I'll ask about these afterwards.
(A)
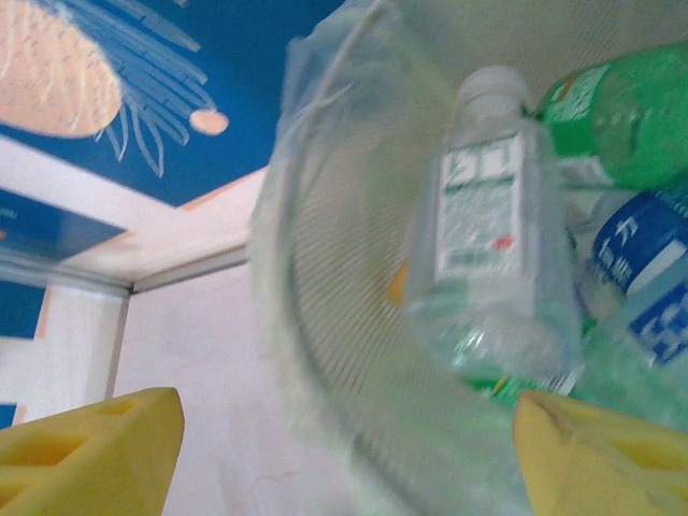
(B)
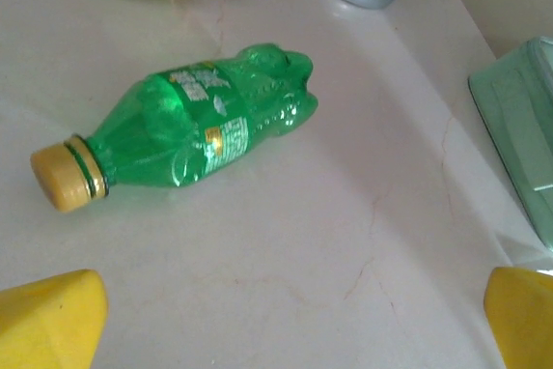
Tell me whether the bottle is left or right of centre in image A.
right
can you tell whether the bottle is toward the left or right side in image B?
left
